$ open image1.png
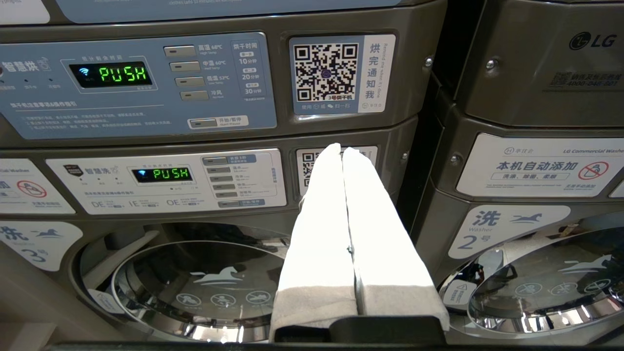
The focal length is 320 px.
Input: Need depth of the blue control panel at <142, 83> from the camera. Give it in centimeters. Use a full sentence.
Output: The z-distance from the camera to the blue control panel at <142, 83> is 30.4 centimetres.
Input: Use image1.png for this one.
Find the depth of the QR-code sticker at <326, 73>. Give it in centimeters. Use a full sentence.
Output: Looking through the camera, the QR-code sticker at <326, 73> is about 31.5 centimetres away.
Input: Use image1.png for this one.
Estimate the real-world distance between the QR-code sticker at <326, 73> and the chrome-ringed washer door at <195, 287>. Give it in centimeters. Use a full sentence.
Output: The segment joining the QR-code sticker at <326, 73> and the chrome-ringed washer door at <195, 287> has a length of 53.6 centimetres.
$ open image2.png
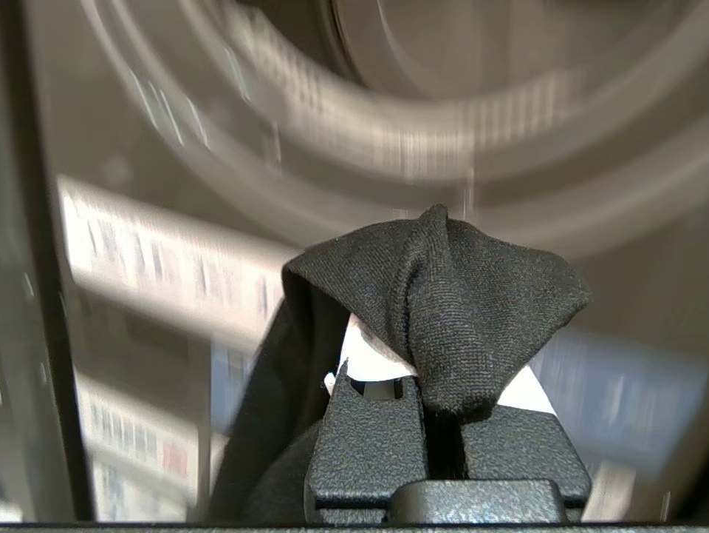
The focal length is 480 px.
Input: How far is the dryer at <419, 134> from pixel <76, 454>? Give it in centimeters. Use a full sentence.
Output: The estimated distance from pixel <76, 454> to the dryer at <419, 134> is 70.3 centimetres.
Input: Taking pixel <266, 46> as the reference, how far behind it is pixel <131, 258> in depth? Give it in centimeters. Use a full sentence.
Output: How much farther pixel <131, 258> is than pixel <266, 46> from the camera: 9.4 centimetres.
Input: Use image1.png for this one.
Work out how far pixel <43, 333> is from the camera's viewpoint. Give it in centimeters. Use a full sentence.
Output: Pixel <43, 333> appears at a camera distance of 75.8 centimetres.
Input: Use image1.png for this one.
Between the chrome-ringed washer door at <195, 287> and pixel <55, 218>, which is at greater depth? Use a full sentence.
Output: Between the chrome-ringed washer door at <195, 287> and pixel <55, 218>, the more distant from the lens is the chrome-ringed washer door at <195, 287>.
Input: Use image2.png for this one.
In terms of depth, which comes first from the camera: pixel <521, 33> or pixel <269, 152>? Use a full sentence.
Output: Between pixel <521, 33> and pixel <269, 152>, the one closer to the camera is pixel <521, 33>.
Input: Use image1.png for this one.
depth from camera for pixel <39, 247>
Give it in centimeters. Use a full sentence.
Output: Relative to the camera, pixel <39, 247> sits at a depth of 53.3 centimetres.
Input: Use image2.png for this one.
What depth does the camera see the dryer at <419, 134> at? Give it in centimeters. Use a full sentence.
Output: Judging by eye, the dryer at <419, 134> is 35.2 centimetres from the camera.
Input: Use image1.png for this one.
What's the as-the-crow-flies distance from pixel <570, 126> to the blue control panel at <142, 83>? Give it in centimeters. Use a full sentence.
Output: The 3D distance between pixel <570, 126> and the blue control panel at <142, 83> comes to 46.2 centimetres.
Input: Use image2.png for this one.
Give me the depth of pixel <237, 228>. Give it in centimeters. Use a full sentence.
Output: The scene depth at pixel <237, 228> is 40.0 centimetres.
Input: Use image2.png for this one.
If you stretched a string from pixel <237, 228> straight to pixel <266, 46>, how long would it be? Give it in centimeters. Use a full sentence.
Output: From pixel <237, 228> to pixel <266, 46> it is 14.3 centimetres.
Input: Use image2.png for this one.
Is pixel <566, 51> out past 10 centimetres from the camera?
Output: Yes
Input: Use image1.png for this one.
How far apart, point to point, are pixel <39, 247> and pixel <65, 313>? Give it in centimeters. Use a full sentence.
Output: The distance of pixel <39, 247> from pixel <65, 313> is about 29.7 centimetres.
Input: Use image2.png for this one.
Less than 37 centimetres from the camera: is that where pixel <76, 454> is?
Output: No
